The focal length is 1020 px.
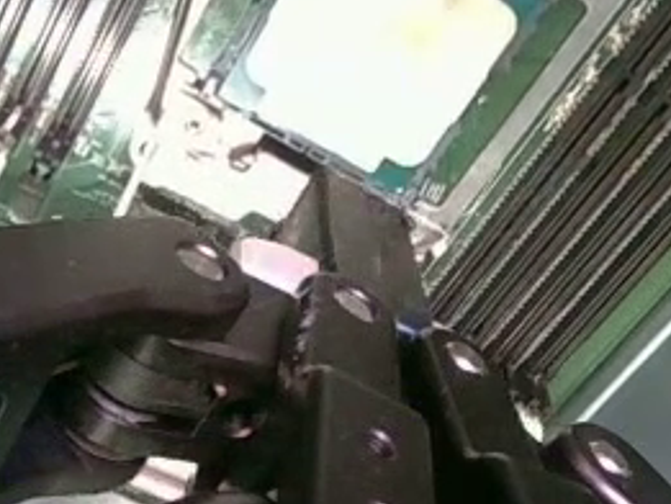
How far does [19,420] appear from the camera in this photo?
0.098 m

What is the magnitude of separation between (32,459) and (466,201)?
144mm

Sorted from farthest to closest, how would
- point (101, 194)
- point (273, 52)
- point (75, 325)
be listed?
point (101, 194)
point (273, 52)
point (75, 325)

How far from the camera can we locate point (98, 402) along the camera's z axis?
105mm

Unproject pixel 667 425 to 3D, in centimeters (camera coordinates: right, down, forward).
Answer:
(7.2, 3.8, 22.3)

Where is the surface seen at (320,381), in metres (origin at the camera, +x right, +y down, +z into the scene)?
(-0.002, 0.013, 0.098)

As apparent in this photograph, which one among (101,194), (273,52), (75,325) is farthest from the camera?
(101,194)

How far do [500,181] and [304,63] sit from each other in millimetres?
52

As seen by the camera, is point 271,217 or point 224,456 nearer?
point 224,456

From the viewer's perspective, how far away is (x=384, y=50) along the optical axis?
0.204m

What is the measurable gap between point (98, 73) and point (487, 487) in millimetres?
143

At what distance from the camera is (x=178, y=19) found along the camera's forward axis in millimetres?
191

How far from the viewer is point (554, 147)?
223 mm

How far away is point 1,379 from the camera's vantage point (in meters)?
0.089

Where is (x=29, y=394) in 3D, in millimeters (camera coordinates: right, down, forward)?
(-30, 14, 97)

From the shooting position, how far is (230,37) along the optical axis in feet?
0.684

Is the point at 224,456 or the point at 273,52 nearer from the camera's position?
the point at 224,456

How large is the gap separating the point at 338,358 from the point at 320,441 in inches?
0.86

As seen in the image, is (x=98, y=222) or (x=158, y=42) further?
(x=158, y=42)

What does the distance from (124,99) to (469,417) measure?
13.0 cm

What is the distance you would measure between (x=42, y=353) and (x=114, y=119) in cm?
13.4

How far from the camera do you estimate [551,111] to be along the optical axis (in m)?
0.219

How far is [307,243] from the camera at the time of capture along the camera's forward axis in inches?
5.91
